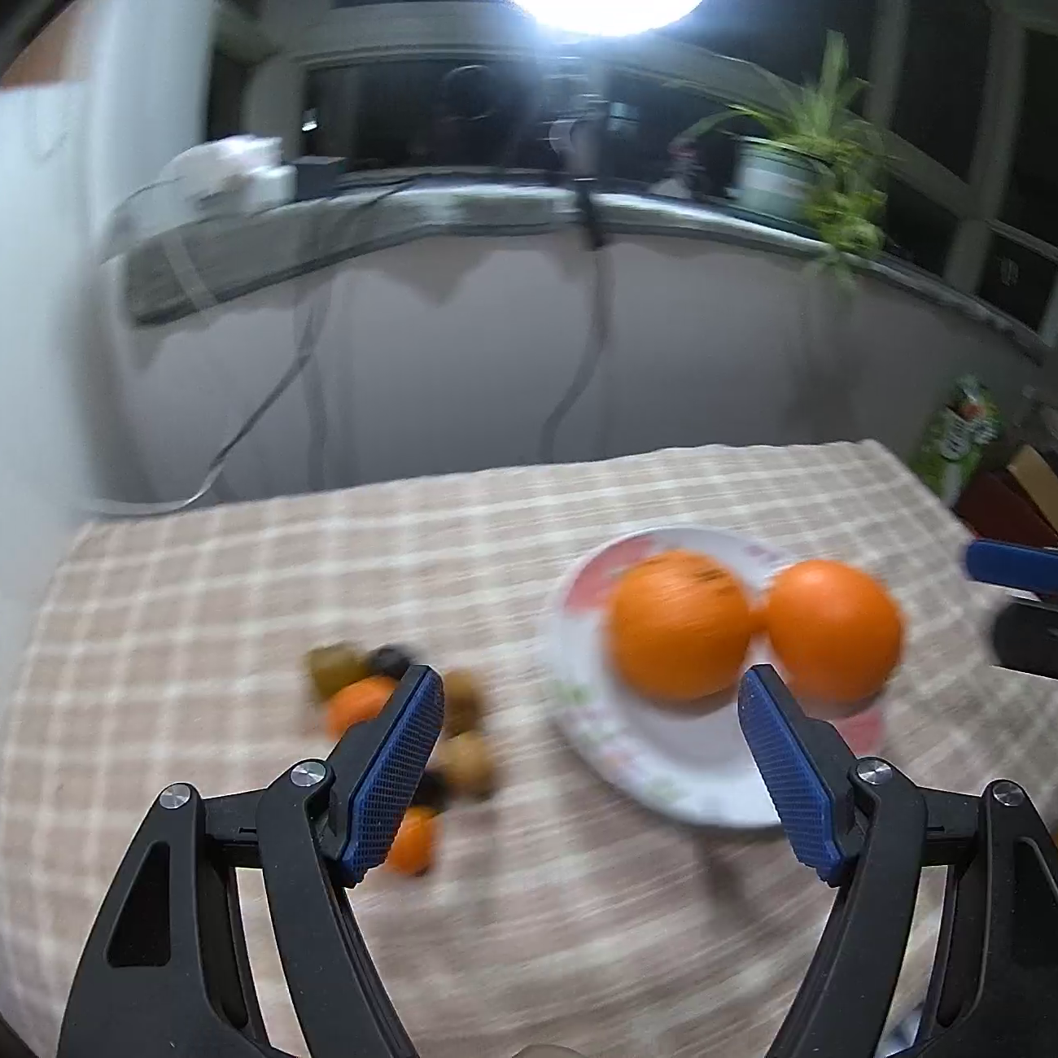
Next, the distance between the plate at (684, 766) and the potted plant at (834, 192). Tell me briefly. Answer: Close to 20.4in.
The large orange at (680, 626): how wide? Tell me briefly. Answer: About 2.6in, judging by the image.
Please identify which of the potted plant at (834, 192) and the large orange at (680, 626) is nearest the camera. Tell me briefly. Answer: Looks like the large orange.
